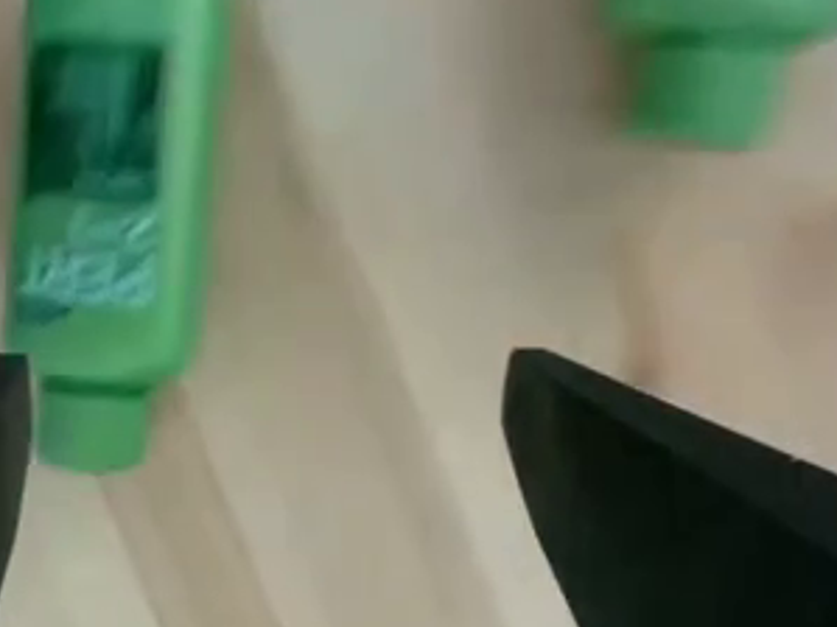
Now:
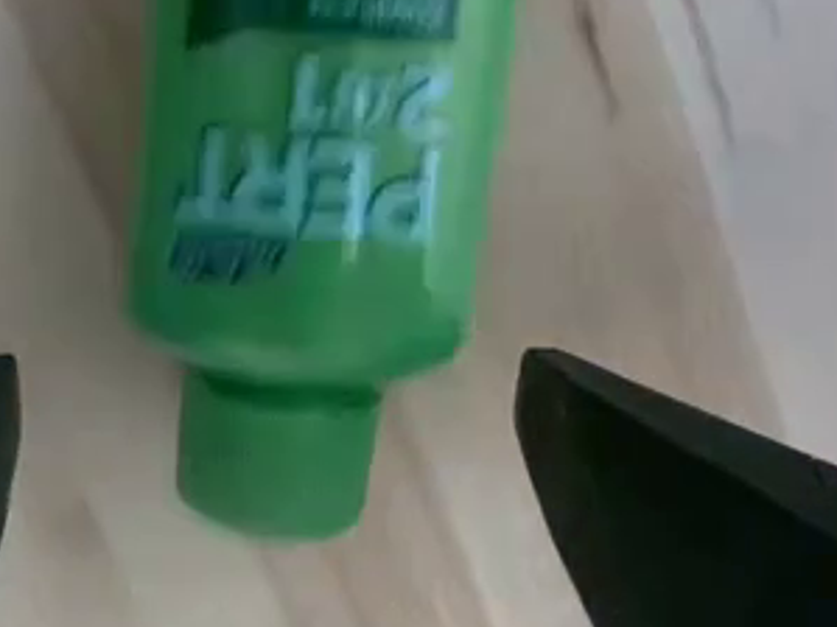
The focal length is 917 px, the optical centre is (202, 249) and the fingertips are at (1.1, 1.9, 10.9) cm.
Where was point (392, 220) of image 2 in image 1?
[127, 293]
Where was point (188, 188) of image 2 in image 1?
[23, 275]
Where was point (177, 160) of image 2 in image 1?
[18, 260]
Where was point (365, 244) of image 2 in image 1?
[113, 306]
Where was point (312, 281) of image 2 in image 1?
[87, 327]
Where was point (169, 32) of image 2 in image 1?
[19, 190]
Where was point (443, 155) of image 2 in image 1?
[156, 256]
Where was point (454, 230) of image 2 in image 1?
[167, 299]
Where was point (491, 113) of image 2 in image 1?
[186, 234]
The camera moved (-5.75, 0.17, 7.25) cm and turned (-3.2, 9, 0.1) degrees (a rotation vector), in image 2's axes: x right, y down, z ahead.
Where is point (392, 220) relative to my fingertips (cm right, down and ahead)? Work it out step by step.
Same point in image 1: (127, 293)
Lens distortion: small
Without the rotation = (127, 293) rotated by (3.2, -9, -0.1) degrees = (-21, 242)
Disparity in x = -21 - 392 = -413 px
Pixels from centre = -21 - 202 = -223 px
Depth = (focal length * move right - pixels from centre * move ahead) / disparity = (917 * (-5.75) - (-223) * 7.25) / (-413) = (-5272.75 - (-1616.75)) / (-413) = -3656 / (-413) = 8.9 cm
Right of the camera = (x - centre x) * depth / focal length = (392 - 202) * 8.9 / 917 = 1.8 cm
Down from the camera = (y - centre y) * depth / focal length = (220 - 249) * 8.9 / 917 = -0.3 cm
From the fingertips = (right, down, depth) - fingertips = (1.8, -0.3, 8.9) - (1.1, 1.9, 10.9) = (0.7, -2.2, -2.0) cm
Between the fingers? no
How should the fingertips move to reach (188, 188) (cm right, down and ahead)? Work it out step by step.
Same point in image 1: (23, 275)
Lens distortion: small
Without the rotation = (23, 275) rotated by (3.2, -9, -0.1) degrees = (-133, 224)
Disparity in x = -133 - 188 = -321 px
Pixels from centre = -133 - 202 = -335 px
Depth = (focal length * move right - pixels from centre * move ahead) / disparity = (917 * (-5.75) - (-335) * 7.25) / (-321) = (-5272.75 - (-2428.75)) / (-321) = -2844 / (-321) = 8.9 cm
Right of the camera = (x - centre x) * depth / focal length = (188 - 202) * 8.9 / 917 = -0.1 cm
Down from the camera = (y - centre y) * depth / focal length = (188 - 249) * 8.9 / 917 = -0.6 cm
From the fingertips = (right, down, depth) - fingertips = (-0.1, -0.6, 8.9) - (1.1, 1.9, 10.9) = (-1.2, -2.5, -2.0) cm
Between the fingers? no
